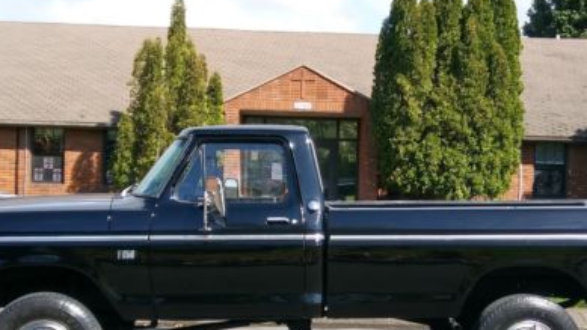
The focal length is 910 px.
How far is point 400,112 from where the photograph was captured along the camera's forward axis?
2206 centimetres

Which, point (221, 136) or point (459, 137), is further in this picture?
point (459, 137)

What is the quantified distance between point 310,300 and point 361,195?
58.0ft

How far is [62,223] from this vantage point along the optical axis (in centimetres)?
695

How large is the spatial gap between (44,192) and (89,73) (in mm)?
4109

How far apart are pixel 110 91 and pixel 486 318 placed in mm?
20625

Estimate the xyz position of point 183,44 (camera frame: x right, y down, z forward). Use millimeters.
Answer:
(-2826, -3098, 23328)

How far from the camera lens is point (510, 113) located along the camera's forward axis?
2252 cm

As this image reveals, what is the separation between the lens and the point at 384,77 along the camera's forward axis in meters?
22.7

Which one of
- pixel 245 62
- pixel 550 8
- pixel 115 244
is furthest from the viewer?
pixel 550 8

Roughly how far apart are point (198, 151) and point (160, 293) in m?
1.14

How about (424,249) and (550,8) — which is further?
(550,8)

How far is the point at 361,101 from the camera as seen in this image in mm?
23760

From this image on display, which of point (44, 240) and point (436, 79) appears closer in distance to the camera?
point (44, 240)

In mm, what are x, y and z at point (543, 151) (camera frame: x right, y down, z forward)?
(6969, -378, 25174)

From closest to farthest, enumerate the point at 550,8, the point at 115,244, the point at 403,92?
the point at 115,244 → the point at 403,92 → the point at 550,8

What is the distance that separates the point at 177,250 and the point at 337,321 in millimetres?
4090

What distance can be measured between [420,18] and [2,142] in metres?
12.0

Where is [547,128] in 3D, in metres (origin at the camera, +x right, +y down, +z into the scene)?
(6.94, -0.99, 24.79)

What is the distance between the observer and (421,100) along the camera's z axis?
22.1m

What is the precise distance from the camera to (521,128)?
23.0 m

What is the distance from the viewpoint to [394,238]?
694 cm

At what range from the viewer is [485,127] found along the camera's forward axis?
72.4 ft
